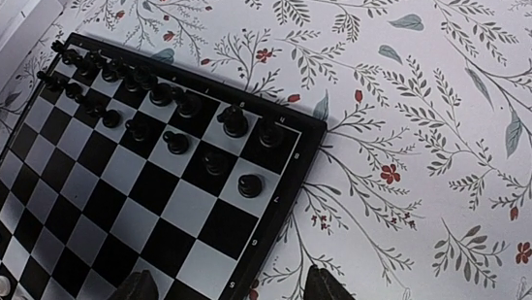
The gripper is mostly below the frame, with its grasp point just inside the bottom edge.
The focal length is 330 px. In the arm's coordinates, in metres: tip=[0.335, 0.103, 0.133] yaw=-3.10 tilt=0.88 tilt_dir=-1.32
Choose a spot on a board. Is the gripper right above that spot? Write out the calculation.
Board: pixel (89, 206)
Spot straight below the gripper: (273, 267)
Offset right in the picture ~ -0.139 m
Offset up in the picture ~ 0.046 m
Picture right, in the arm's axes = (cos(yaw), sin(yaw)) = (cos(-3.10), sin(-3.10)) = (-0.999, -0.042)
Picture up, in the arm's axes = (-sin(yaw), cos(yaw)) = (0.042, -0.999)
Move = offset right * picture right + offset up * picture up = -0.139 * (-0.999, -0.042) + 0.046 * (0.042, -0.999) = (0.141, -0.040) m
Target = tip + move = (0.335, 0.103) + (0.141, -0.040) = (0.476, 0.063) m
Length of the move = sqrt(0.141**2 + (-0.040)**2) = 0.147 m
Lined up (within 0.02 m)? 0.147 >= 0.02, so no
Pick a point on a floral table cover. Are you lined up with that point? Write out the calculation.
Floral table cover: pixel (352, 5)
Spot straight below the gripper: (273, 267)
Offset right in the picture ~ 0.089 m
Offset up in the picture ~ 0.206 m
Picture right, in the arm's axes = (cos(yaw), sin(yaw)) = (cos(-3.10), sin(-3.10)) = (-0.999, -0.042)
Picture up, in the arm's axes = (-sin(yaw), cos(yaw)) = (0.042, -0.999)
Move = offset right * picture right + offset up * picture up = 0.089 * (-0.999, -0.042) + 0.206 * (0.042, -0.999) = (-0.080, -0.210) m
Target = tip + move = (0.335, 0.103) + (-0.080, -0.210) = (0.255, -0.107) m
Length of the move = sqrt((-0.080)**2 + (-0.210)**2) = 0.225 m
Lined up (within 0.02 m)? 0.225 >= 0.02, so no
